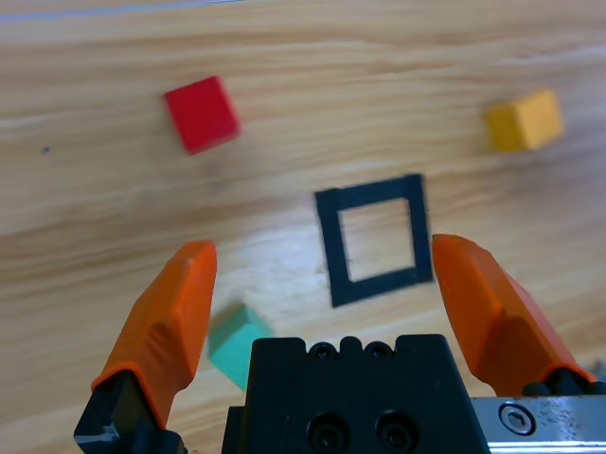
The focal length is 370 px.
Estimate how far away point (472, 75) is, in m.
0.330
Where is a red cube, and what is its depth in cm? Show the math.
Position in the image: (203, 113)
Opposite edges: (191, 84), (215, 145)
Size in pixels = √((215 − 191)² + (145 − 84)²) = 66 px
Real size ≈ 4.2 cm
Distance from the camera = focal length × real size / size in pixels = 370 × 4.2 / 66 = 23.5 cm
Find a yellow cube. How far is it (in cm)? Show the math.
Position in the image: (525, 123)
Opposite edges: (517, 99), (534, 148)
Size in pixels = √((534 − 517)² + (148 − 99)²) = 52 px
Real size ≈ 4.3 cm
Distance from the camera = focal length × real size / size in pixels = 370 × 4.3 / 52 = 30.6 cm
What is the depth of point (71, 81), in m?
0.262
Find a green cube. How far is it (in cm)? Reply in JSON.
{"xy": [232, 338], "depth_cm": 26.8}
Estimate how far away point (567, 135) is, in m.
0.360
